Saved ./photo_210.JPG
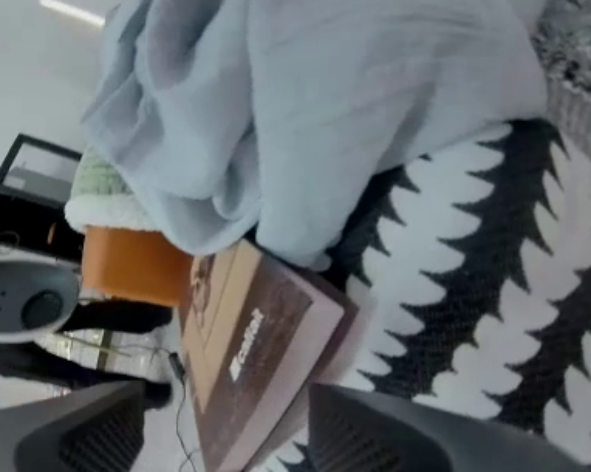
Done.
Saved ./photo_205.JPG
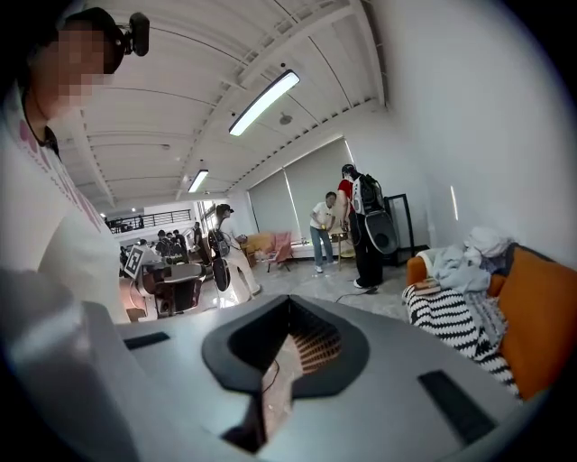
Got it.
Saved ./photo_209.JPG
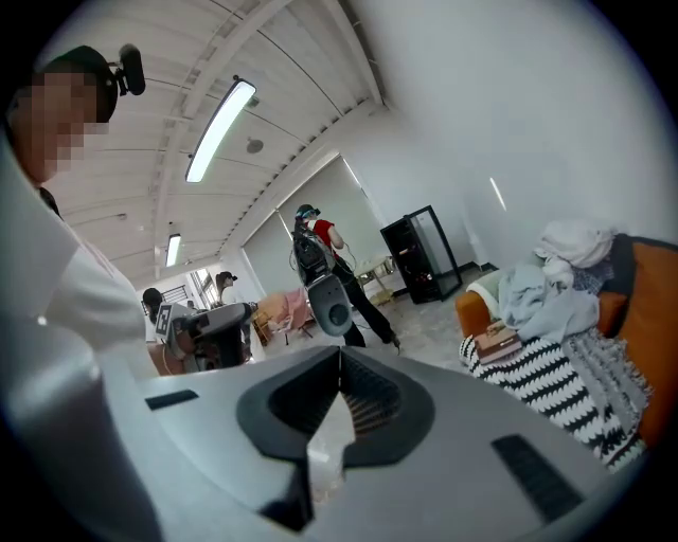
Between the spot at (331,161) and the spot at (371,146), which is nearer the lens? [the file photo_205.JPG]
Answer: the spot at (371,146)
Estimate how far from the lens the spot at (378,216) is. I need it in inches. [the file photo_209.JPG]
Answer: 87.8 inches
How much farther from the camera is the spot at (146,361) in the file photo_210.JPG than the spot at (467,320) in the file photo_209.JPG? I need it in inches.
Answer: 16.7 inches
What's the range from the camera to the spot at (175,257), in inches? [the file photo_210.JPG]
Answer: 12.3 inches
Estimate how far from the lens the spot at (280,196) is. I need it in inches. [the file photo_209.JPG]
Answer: 112.9 inches
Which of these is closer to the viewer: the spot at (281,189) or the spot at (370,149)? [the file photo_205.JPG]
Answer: the spot at (370,149)
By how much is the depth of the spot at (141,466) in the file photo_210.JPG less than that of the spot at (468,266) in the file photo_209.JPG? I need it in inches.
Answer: 40.8 inches
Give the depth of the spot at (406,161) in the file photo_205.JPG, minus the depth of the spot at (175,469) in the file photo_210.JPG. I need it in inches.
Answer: 41.7 inches
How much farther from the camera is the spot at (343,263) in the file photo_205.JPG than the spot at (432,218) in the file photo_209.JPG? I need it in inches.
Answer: 38.1 inches
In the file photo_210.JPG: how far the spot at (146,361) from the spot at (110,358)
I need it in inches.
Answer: 36.2 inches
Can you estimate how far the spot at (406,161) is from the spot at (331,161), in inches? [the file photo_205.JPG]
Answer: 58.2 inches
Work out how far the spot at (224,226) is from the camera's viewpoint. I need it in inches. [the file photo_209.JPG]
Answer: 121.8 inches
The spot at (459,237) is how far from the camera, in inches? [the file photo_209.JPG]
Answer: 70.7 inches
